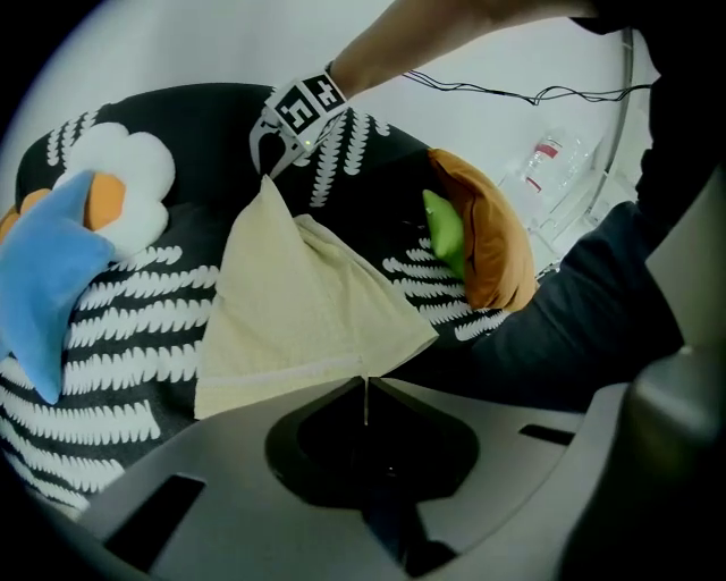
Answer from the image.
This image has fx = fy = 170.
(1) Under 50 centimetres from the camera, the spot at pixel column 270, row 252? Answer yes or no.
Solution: Yes
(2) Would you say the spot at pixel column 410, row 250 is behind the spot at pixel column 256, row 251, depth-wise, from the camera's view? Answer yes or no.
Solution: Yes
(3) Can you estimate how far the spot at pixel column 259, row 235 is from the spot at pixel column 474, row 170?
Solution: 52.7 centimetres
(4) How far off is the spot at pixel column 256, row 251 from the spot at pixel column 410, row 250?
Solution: 40.0 centimetres
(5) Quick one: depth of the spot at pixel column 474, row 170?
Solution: 35.4 centimetres
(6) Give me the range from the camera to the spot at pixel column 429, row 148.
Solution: 44.5 centimetres
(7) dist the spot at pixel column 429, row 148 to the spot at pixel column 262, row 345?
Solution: 68.6 centimetres
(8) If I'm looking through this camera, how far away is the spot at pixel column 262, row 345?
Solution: 18.3 centimetres
